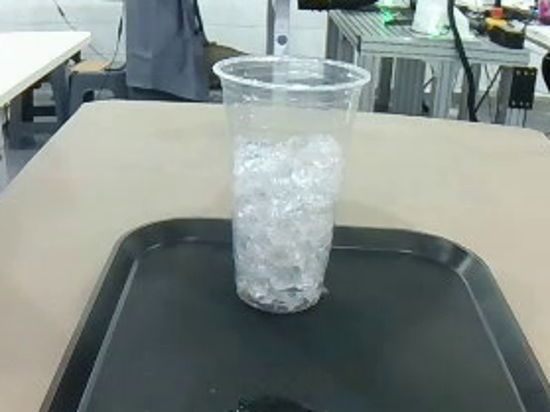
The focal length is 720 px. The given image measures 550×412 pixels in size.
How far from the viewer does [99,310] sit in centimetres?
41.8

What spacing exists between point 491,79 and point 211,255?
2.203 m

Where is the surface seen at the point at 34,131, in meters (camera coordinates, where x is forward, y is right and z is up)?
(3.098, -1.081, 0.348)

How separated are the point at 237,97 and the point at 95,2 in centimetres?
329.7

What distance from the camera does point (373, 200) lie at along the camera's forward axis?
2.086ft

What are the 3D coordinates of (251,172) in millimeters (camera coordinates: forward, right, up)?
(407, -13, 19)

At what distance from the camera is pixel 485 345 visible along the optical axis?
42.8cm

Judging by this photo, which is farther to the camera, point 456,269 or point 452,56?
point 452,56

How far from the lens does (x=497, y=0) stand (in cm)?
265.0

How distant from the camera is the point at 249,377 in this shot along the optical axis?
0.385 metres

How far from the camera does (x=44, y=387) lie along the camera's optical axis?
36.2cm

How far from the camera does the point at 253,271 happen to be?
1.434ft

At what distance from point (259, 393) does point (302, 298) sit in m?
0.090

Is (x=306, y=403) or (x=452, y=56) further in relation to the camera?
(x=452, y=56)

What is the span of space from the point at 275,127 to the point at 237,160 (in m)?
0.037

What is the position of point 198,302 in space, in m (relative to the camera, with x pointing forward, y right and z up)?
(0.454, -0.049, -0.062)

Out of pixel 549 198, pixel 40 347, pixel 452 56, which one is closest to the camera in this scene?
pixel 40 347

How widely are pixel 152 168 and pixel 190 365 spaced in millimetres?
316

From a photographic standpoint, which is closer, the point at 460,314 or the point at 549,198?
the point at 460,314

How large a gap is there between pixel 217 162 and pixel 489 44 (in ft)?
6.108

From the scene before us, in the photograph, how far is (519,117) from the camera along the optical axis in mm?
2485

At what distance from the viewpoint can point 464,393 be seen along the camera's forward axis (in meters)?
0.381

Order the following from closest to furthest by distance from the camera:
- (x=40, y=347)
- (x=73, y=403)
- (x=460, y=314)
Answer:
(x=73, y=403)
(x=40, y=347)
(x=460, y=314)
